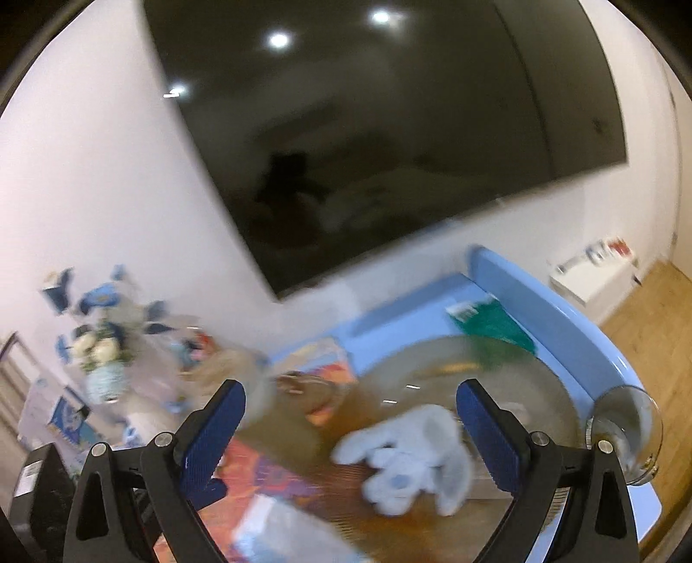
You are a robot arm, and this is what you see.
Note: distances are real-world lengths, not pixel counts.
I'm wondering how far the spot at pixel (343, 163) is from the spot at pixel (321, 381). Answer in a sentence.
That's roughly 29.4 cm.
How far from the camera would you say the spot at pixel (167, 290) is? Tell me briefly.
Close to 41.2 cm.
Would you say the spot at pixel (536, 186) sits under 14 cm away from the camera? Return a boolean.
false
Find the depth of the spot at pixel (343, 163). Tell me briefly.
Somewhere near 28.4 cm.
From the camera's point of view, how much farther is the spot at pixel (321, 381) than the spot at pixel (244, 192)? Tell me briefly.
Just about 9.7 cm.
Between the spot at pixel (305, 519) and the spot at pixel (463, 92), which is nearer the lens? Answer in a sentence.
That would be the spot at pixel (305, 519).
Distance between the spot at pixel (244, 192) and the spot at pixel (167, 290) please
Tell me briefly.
Somewhere around 27.2 cm.
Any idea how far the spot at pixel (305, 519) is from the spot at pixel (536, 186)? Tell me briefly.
Best guess: 58.8 cm.
